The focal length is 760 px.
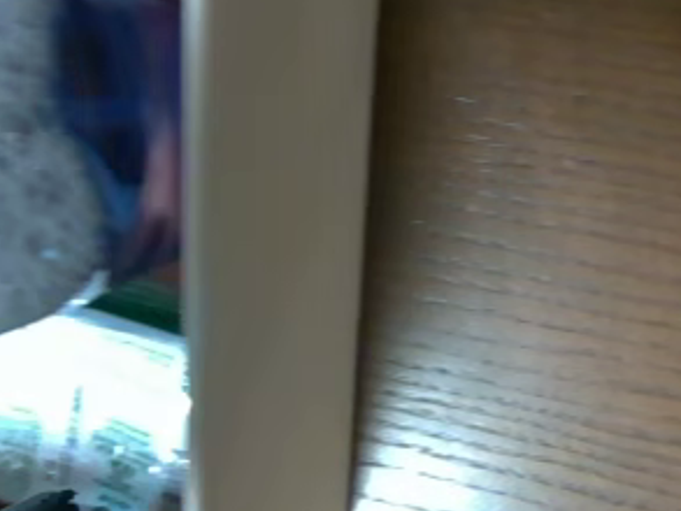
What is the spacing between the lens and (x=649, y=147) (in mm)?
149

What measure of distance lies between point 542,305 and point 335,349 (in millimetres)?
47

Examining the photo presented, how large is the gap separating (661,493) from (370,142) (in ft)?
0.342

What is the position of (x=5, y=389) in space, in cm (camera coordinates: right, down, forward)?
(-6.6, 2.7, 16.0)

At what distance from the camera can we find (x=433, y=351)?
0.170m

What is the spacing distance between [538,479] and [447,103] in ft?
0.292

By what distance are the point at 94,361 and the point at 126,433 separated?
0.016 m

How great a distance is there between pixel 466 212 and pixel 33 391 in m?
0.095

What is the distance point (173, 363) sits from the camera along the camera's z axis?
0.497ft

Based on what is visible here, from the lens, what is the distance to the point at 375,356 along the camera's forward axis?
0.173m

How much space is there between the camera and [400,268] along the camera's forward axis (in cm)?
16.7

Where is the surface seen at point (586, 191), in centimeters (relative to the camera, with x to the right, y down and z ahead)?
(5.2, -1.3, 15.4)

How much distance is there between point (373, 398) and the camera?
17.6 centimetres

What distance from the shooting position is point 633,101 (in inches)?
5.79

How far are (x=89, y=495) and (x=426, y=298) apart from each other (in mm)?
82

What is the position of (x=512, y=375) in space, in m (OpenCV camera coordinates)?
(0.039, 0.027, 0.167)

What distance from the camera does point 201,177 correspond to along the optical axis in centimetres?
7.8

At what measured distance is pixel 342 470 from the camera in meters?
0.174
